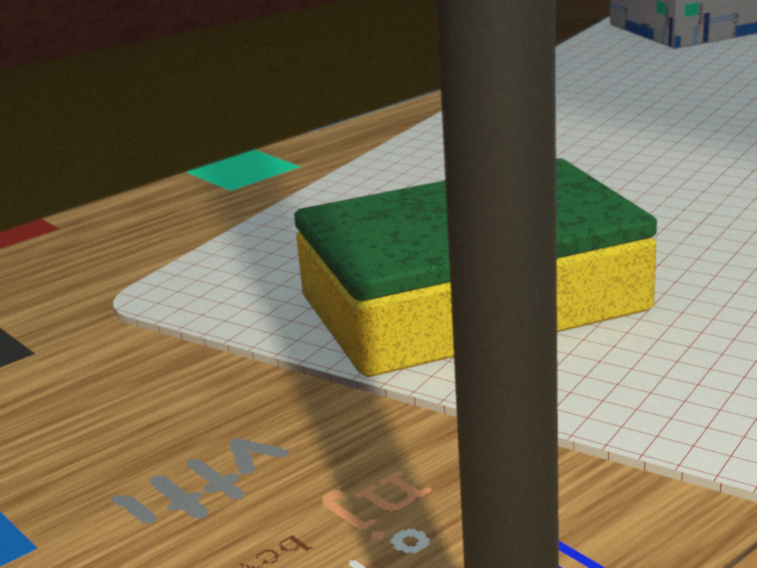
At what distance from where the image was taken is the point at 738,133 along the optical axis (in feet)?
1.647

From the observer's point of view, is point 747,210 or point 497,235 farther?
point 747,210

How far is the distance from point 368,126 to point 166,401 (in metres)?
0.240

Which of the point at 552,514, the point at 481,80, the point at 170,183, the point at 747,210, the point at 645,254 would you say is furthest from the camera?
the point at 170,183

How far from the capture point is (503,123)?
0.150 m

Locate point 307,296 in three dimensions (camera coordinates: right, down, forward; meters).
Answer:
(-0.022, 0.004, 0.382)

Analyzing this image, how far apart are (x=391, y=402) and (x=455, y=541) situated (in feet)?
0.210

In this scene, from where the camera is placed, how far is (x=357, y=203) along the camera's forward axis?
379 mm

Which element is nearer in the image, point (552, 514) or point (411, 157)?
point (552, 514)

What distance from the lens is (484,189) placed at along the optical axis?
15.5 centimetres

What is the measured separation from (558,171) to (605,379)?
0.283 feet

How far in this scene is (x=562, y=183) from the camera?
382 mm

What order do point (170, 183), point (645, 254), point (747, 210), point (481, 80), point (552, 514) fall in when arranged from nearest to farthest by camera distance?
point (481, 80) < point (552, 514) < point (645, 254) < point (747, 210) < point (170, 183)

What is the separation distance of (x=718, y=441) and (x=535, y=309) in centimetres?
15.7

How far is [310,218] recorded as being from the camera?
1.216 feet

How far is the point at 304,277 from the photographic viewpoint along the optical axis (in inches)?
15.02

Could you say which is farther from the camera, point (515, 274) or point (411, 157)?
point (411, 157)

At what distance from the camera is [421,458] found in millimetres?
308

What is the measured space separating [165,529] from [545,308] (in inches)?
6.09

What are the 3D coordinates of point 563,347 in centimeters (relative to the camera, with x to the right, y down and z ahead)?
(5.3, 1.8, 35.0)

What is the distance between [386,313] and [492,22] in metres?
0.192

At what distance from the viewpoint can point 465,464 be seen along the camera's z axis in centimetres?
17.7

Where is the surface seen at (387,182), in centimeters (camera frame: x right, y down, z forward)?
(0.3, -4.0, 47.9)
